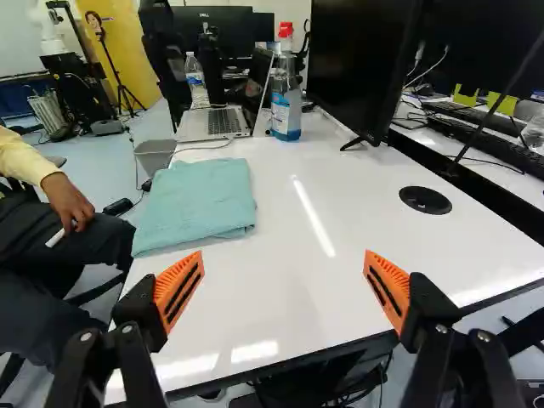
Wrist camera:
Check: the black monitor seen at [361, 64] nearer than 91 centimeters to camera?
yes

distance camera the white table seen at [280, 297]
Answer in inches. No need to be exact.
Estimated at 9 inches.

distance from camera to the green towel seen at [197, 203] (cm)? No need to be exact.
Looks like 36 centimeters.

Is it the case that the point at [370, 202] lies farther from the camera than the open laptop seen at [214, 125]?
no

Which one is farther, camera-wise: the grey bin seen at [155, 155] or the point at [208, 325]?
the grey bin seen at [155, 155]

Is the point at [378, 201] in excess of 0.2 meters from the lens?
yes

